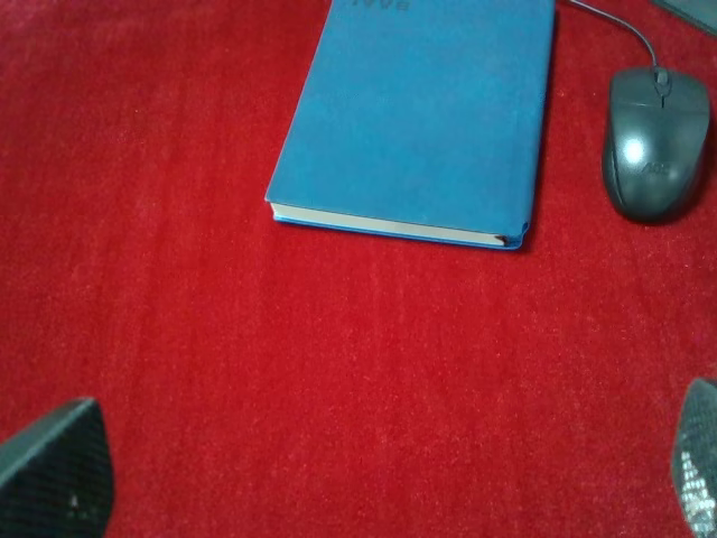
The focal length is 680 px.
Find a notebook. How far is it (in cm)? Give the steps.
Position in the image: (415, 137)
Edges: (301, 98), (541, 126)
Apparent size = √((541 - 301)² + (126 - 98)²) = 242 px
Physical size ≈ 15.4 cm
Distance = focal length × physical size / apparent size = 680 × 15.4 / 242 = 43.3 cm
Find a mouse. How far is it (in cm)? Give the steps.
Position in the image: (658, 117)
Edges: (646, 222), (664, 69)
Apparent size = √((664 - 646)² + (222 - 69)²) = 154 px
Physical size ≈ 9.5 cm
Distance = focal length × physical size / apparent size = 680 × 9.5 / 154 = 41.9 cm
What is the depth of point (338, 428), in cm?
35.2
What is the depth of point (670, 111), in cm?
39.2
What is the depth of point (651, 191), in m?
0.384
